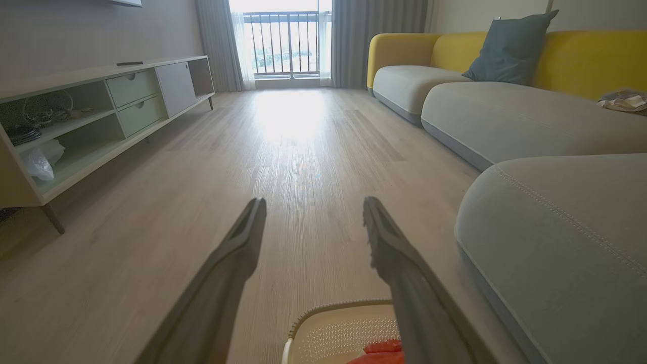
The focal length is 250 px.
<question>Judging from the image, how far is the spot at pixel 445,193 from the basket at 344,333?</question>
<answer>0.82 m</answer>
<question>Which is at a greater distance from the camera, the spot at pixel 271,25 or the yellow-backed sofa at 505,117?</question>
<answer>The spot at pixel 271,25</answer>
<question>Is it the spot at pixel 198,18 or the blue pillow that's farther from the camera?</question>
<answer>The spot at pixel 198,18</answer>
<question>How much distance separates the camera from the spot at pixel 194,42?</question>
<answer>2.98 m</answer>
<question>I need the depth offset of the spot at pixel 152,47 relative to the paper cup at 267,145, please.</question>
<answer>I can't answer that: there isn't a paper cup in the photo.</answer>
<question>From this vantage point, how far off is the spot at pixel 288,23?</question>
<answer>3.41 m</answer>
